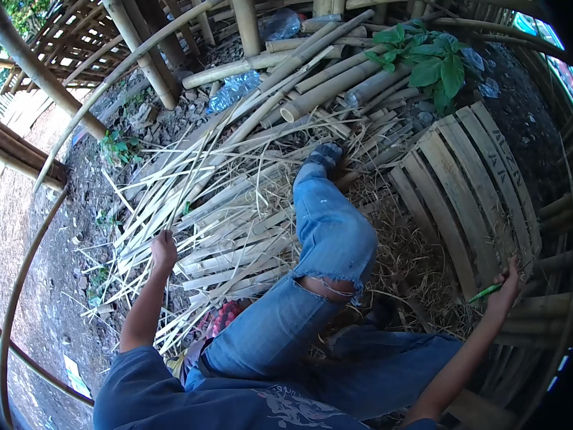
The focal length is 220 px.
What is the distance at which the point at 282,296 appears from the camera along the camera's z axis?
0.334 m

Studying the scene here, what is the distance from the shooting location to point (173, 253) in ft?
1.810

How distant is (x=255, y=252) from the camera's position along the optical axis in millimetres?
738

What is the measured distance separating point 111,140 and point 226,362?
96.7cm

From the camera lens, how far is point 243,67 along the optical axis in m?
0.876

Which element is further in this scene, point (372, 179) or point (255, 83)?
point (255, 83)

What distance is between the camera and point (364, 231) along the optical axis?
12.61 inches

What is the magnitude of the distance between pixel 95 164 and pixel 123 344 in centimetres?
123.6

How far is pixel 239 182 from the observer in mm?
825

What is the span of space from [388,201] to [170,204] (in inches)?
34.60

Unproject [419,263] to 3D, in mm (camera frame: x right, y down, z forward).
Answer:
(456, 167, 640)

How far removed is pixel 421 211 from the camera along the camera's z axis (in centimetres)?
68.9

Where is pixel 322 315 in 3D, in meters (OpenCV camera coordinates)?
(0.058, 0.156, 0.316)

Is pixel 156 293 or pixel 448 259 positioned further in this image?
pixel 448 259

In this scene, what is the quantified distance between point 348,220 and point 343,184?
0.493 m

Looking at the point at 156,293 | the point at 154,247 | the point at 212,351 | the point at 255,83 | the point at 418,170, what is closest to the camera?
the point at 212,351

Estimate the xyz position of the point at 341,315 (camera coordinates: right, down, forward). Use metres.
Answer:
(0.188, 0.331, 0.657)

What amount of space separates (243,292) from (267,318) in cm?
42.4

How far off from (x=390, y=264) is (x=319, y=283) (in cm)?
44.1

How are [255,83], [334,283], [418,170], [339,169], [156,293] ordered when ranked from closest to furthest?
1. [334,283]
2. [156,293]
3. [418,170]
4. [339,169]
5. [255,83]

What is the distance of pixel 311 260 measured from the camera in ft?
1.126

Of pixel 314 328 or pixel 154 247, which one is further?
pixel 154 247

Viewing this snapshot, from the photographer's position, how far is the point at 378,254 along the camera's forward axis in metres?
0.654
